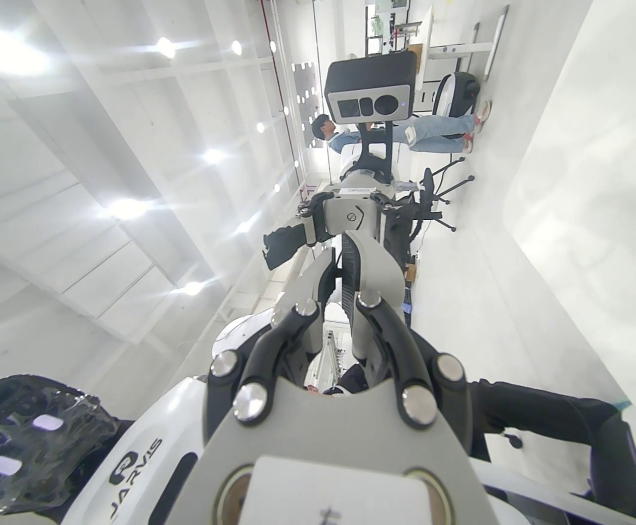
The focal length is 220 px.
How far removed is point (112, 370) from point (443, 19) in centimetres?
630.9

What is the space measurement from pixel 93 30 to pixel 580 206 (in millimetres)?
3888

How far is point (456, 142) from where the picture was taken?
7.334 feet

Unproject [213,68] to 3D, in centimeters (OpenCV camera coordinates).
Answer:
(-187.9, -267.9, 336.8)

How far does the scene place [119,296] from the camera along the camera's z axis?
2.498 metres

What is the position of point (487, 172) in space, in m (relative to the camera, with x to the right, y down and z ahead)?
(1.277, -0.620, 1.874)

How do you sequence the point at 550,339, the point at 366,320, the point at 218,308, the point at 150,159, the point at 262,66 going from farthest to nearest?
1. the point at 262,66
2. the point at 218,308
3. the point at 150,159
4. the point at 550,339
5. the point at 366,320

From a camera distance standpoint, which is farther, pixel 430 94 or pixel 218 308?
pixel 218 308

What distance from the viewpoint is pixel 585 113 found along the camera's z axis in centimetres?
25.8

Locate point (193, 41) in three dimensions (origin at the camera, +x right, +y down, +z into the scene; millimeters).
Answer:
(-1991, -2825, 3074)

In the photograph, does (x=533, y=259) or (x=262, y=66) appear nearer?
(x=533, y=259)

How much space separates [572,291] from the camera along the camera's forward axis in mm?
261

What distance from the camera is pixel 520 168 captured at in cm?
37.4

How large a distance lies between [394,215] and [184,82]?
13.582 feet

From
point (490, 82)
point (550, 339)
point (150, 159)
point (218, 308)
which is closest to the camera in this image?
point (550, 339)

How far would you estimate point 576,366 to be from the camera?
0.984 m

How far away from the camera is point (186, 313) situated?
3.170m

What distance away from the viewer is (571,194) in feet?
0.881

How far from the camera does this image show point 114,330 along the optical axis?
8.066 feet

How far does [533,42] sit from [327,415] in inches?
90.29

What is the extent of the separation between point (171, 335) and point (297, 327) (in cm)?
384.4

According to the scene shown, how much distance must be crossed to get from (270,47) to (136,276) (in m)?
4.886

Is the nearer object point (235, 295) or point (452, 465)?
point (452, 465)
